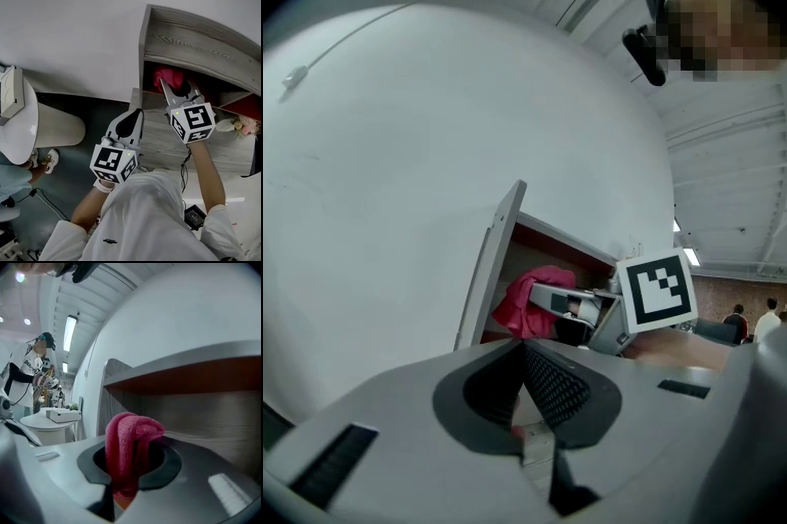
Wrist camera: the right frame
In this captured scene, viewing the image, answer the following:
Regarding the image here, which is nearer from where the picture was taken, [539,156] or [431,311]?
[431,311]

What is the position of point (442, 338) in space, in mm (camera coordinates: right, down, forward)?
(-171, 158, 280)

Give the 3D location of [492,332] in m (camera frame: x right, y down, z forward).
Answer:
(-0.069, 0.150, 0.310)

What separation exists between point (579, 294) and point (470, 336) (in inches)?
5.79

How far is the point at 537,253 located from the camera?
13.86 inches

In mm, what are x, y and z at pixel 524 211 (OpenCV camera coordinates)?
(-1, -116, 341)

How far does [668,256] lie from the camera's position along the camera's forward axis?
104 millimetres

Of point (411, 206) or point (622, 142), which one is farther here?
point (622, 142)

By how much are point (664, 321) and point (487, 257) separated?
22.2 centimetres

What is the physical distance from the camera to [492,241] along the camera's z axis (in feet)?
0.743

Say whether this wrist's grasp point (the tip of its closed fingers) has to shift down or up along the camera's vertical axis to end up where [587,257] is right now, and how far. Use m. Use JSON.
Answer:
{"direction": "up", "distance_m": 0.061}

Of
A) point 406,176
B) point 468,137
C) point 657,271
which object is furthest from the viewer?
point 468,137

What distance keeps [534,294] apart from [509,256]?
151mm

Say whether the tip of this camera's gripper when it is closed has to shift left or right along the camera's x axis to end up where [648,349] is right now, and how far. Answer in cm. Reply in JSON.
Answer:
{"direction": "right", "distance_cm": 11.7}

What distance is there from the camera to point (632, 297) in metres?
0.112

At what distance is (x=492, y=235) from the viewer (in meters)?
0.262

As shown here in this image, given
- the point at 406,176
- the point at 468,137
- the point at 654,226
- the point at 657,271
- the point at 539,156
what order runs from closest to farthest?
the point at 657,271, the point at 406,176, the point at 468,137, the point at 539,156, the point at 654,226

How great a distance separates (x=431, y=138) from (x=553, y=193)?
0.315 metres

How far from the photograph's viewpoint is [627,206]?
49.7cm

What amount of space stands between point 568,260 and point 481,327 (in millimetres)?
255

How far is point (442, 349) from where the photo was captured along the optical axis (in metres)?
0.279

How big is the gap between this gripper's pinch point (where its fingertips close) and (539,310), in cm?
9.2

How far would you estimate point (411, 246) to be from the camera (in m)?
0.257

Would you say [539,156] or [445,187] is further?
[539,156]

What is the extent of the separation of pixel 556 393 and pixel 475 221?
0.999ft

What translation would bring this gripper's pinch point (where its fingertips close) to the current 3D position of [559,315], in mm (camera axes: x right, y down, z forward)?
(28, 7, 54)

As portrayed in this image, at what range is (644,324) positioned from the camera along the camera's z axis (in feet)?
0.339
